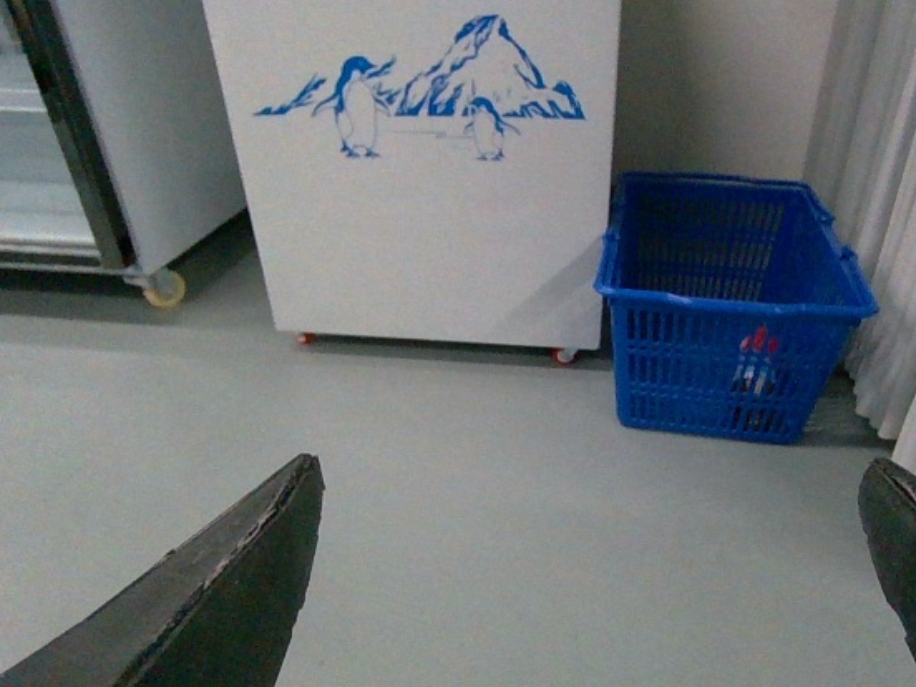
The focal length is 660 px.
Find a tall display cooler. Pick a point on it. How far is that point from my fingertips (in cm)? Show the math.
Where the fingertips would meet: pixel (583, 481), depth ≈ 10.0 cm
Tall display cooler: pixel (419, 75), depth ≈ 85.0 cm
Ahead = object depth - fingertip depth = 85.0 - 10.0 = 75.0 cm
Right of the fingertips ≈ -15.3 cm
Down from the fingertips ≈ -35.5 cm
Straight-line distance = √(ahead² + right² + down²) = √(75.0² + (-15.3)² + (-35.5)²) = 84.4 cm
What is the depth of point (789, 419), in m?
0.91
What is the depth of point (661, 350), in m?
0.89
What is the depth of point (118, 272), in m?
1.07
